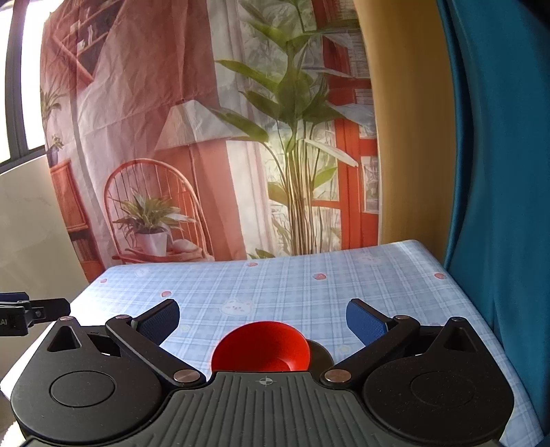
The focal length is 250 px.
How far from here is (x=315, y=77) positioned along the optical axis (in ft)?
1.753

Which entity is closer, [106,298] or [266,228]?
[106,298]

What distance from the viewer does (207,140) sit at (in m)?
0.660

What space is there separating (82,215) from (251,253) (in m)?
0.740

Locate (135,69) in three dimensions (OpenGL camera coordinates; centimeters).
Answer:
(-39.3, 52.8, -59.4)

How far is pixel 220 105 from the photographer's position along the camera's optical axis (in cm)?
61.0

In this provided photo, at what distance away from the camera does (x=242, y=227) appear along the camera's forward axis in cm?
76.6

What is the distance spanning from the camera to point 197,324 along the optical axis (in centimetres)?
47.0

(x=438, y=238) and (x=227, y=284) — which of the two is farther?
(x=438, y=238)

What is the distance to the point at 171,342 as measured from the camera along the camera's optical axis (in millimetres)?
432

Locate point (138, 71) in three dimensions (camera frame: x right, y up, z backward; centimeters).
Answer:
(-38.3, 52.0, -59.5)

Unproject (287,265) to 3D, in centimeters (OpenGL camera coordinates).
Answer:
(5.9, -6.1, -63.2)

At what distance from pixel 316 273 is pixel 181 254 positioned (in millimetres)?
483

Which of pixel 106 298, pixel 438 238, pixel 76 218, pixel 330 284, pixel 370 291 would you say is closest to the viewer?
pixel 370 291

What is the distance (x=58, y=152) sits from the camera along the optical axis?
0.772 m

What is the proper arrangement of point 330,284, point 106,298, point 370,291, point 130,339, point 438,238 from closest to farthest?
point 130,339
point 370,291
point 330,284
point 106,298
point 438,238

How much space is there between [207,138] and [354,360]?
0.695 meters

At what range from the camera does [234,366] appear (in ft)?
1.014

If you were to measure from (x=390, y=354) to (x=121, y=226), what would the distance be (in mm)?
978

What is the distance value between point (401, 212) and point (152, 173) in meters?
0.755

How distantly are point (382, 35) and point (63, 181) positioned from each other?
1.250 metres

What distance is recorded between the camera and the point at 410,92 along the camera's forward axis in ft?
1.741

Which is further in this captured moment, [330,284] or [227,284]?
[227,284]
